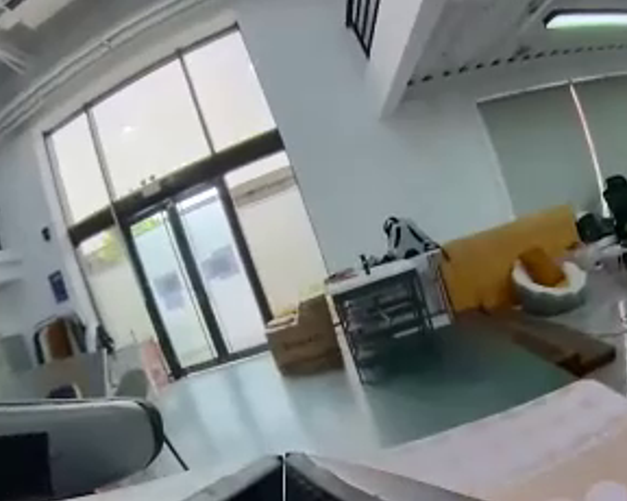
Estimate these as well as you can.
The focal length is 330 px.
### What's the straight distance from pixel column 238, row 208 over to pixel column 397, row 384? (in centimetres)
279.2 cm

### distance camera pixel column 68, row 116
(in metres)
3.902 m

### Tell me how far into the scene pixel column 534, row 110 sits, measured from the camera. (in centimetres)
359.9 cm

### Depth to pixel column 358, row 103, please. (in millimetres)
3627 mm

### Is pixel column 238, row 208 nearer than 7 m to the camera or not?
yes

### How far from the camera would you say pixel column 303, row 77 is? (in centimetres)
364.0 cm

